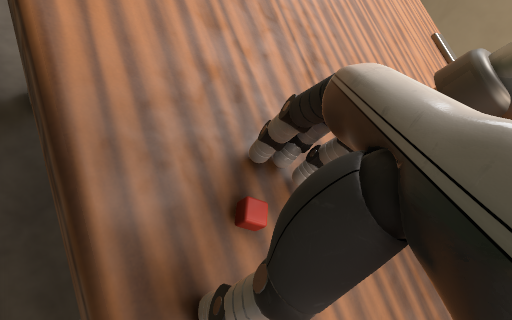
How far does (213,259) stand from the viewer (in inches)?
8.64

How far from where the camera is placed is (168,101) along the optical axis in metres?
0.255

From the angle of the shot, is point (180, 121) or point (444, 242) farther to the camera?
point (180, 121)

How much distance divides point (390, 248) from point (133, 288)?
154 mm

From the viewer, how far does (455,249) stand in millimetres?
72

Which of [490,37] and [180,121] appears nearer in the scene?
[180,121]

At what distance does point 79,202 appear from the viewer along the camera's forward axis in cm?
18.9

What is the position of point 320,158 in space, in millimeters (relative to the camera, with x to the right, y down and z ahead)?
(56, -1, 263)

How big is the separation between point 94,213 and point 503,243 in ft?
0.656

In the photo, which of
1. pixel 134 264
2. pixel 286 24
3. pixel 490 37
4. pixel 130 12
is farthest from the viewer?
pixel 490 37

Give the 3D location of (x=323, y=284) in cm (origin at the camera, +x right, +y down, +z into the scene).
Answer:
(2.5, 4.6, 11.1)

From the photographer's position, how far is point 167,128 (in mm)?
244

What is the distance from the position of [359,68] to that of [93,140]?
0.177m

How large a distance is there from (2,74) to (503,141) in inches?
48.83

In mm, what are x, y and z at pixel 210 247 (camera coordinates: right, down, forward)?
(-34, 65, 222)

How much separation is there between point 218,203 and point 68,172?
106 millimetres

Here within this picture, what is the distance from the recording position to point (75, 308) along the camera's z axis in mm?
799

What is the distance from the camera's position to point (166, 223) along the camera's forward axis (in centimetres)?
21.2

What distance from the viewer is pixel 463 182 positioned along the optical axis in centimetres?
7.6

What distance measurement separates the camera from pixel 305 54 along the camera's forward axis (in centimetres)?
41.2

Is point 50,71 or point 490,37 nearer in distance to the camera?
point 50,71

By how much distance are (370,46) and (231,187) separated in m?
0.442

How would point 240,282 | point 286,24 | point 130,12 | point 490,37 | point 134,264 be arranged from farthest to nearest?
point 490,37 → point 286,24 → point 130,12 → point 134,264 → point 240,282
